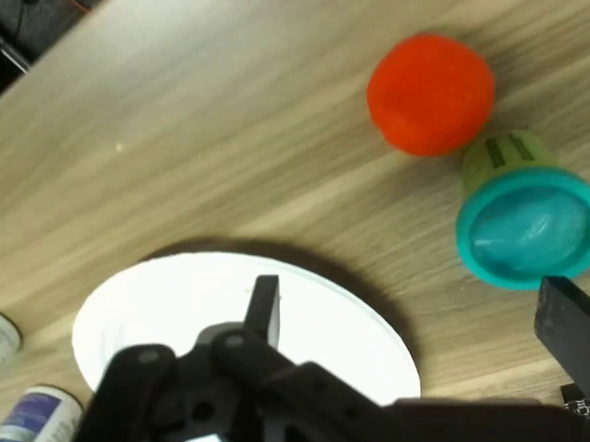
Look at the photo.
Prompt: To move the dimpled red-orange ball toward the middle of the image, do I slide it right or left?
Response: left

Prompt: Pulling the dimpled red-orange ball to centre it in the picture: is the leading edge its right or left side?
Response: left

